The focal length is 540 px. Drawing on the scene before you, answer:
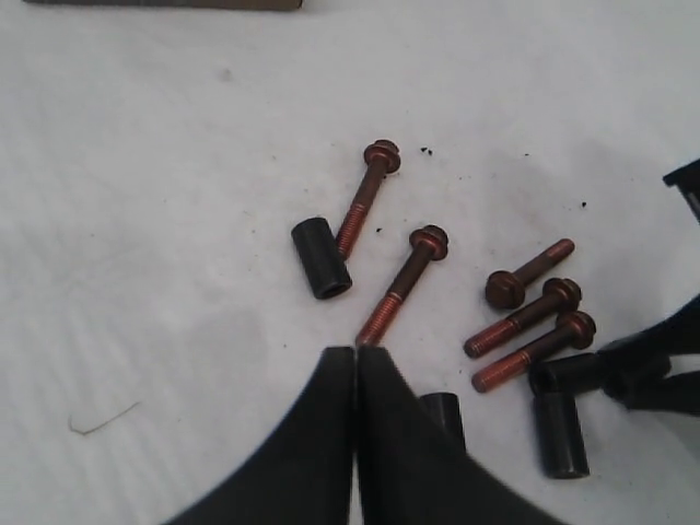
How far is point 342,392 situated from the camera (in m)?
0.094

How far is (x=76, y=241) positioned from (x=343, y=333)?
0.373ft

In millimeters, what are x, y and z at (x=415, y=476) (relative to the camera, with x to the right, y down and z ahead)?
(8, 30, 70)

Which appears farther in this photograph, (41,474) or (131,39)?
(131,39)

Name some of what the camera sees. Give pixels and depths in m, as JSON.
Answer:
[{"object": "white sheet", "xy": [131, 220], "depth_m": 0.225}, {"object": "lone black sleeve", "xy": [319, 257], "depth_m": 0.232}]

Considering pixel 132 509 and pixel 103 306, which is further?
pixel 103 306

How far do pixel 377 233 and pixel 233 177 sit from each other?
0.244ft

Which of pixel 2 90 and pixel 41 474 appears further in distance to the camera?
pixel 2 90

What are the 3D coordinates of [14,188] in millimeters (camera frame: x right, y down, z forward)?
(-131, -20, 214)

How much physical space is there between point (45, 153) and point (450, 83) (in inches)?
9.21

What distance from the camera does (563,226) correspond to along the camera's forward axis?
0.318 meters

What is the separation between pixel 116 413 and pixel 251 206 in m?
0.103

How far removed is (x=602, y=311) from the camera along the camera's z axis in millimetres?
295

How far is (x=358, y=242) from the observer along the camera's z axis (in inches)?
10.25

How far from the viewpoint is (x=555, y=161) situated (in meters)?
0.346

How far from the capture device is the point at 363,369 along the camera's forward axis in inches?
4.03

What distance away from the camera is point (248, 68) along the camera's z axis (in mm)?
289

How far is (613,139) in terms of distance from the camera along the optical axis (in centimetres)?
38.0
